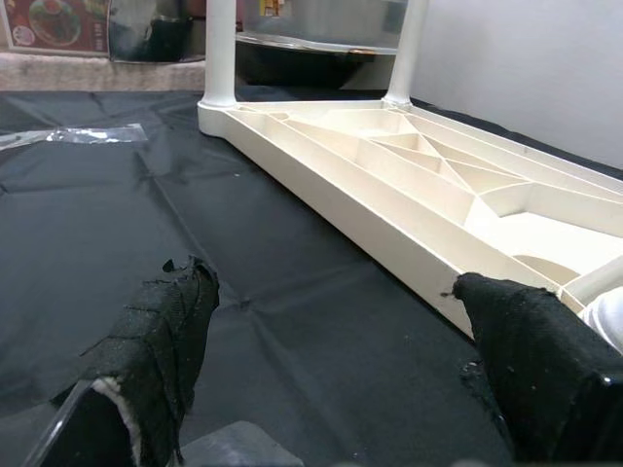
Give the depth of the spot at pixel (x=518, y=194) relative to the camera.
The spot at pixel (x=518, y=194) sits 38.5 centimetres from the camera.

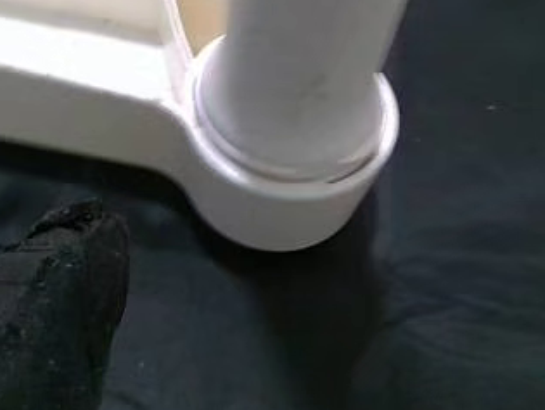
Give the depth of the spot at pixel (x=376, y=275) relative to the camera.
The spot at pixel (x=376, y=275) sits 19.4 centimetres from the camera.

